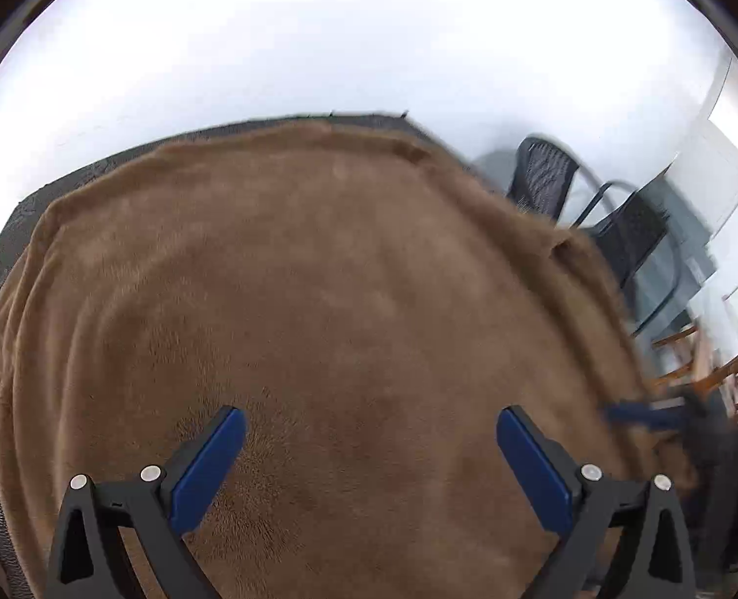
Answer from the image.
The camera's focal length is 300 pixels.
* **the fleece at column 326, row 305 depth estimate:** 19.5 cm
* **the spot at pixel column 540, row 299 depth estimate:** 24.6 cm
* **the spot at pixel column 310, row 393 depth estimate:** 15.2 cm
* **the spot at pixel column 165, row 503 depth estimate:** 4.6 cm
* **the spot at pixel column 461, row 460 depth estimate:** 14.7 cm
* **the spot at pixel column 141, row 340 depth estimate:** 14.6 cm
